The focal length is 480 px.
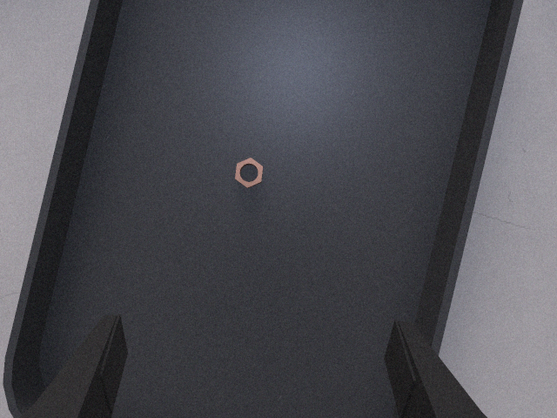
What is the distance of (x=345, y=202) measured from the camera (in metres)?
0.241

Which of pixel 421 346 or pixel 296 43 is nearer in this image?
pixel 421 346

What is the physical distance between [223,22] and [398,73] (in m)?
0.091

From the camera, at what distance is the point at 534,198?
24.7 centimetres

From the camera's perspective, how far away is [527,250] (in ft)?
0.808

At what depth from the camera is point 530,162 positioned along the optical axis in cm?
24.7

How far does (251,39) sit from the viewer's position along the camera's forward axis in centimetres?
24.0

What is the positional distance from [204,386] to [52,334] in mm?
81

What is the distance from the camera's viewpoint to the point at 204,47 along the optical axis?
239 mm

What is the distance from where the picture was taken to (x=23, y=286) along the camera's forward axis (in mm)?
209

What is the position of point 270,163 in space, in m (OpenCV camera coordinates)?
(-0.004, -0.023, 0.240)

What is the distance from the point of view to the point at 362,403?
24.0cm

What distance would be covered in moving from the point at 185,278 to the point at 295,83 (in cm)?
11.2

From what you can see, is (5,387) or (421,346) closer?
(421,346)

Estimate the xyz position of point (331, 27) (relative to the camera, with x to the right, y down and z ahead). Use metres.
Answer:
(0.026, -0.090, 0.241)

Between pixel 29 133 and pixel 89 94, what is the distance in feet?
0.143
